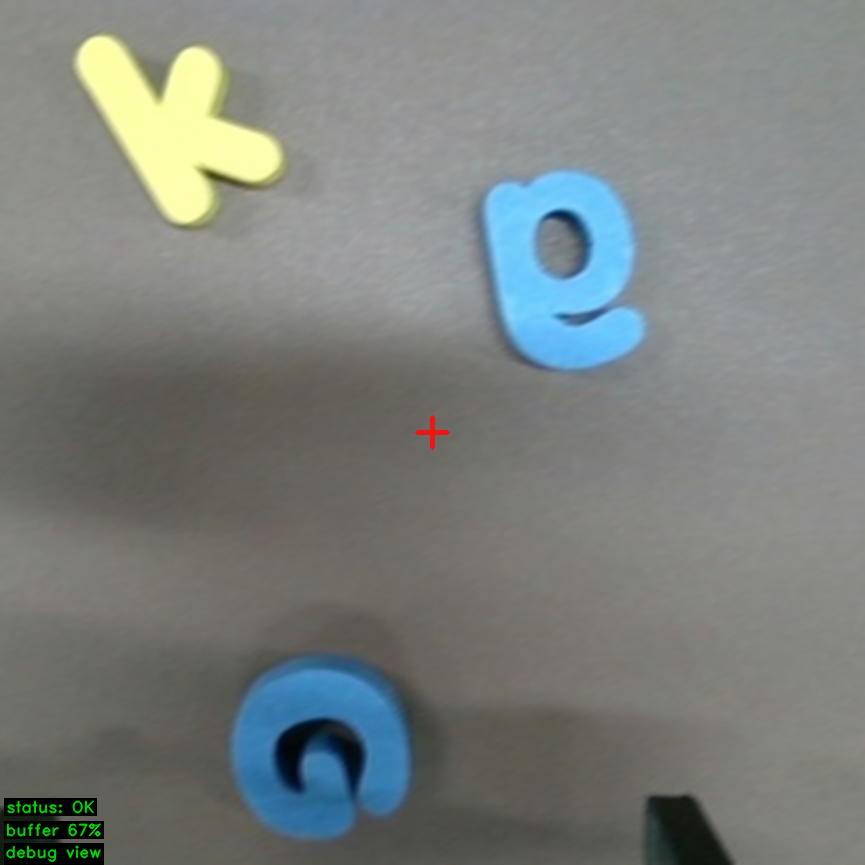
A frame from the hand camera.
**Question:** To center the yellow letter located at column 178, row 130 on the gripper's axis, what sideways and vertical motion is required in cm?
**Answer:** Left by 2.9 centimeters and up by 11.2 centimeters

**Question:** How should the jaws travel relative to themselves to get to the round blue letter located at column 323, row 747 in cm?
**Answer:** Left by 0.6 centimeters, up by 0.5 centimeters and forward by 1.5 centimeters

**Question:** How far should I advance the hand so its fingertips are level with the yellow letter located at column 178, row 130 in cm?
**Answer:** 1.3 centimeters

